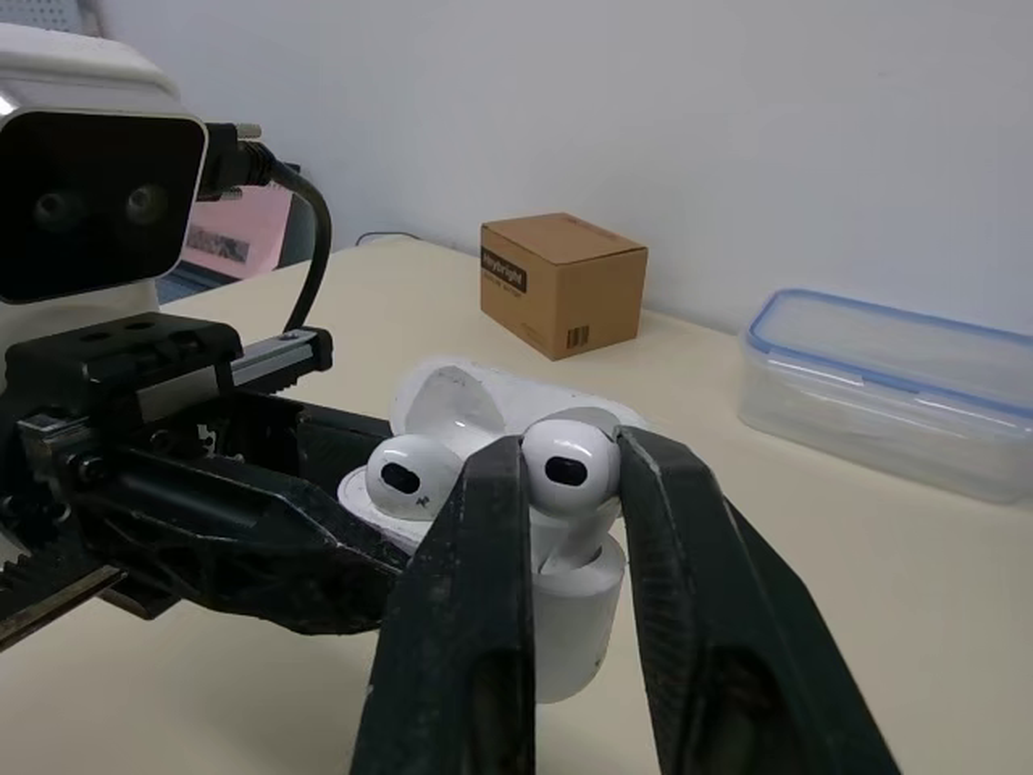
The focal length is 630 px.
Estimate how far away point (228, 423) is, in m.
0.150
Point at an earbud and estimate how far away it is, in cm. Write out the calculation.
Position in the image: (410, 472)
Edge pixels: (390, 514), (429, 438)
Apparent size = √((429 - 390)² + (514 - 438)²) = 85 px
Actual size ≈ 1.4 cm
Distance = focal length × actual size / apparent size = 630 × 1.4 / 85 = 10.4 cm
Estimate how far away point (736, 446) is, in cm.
46.4
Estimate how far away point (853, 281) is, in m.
0.544
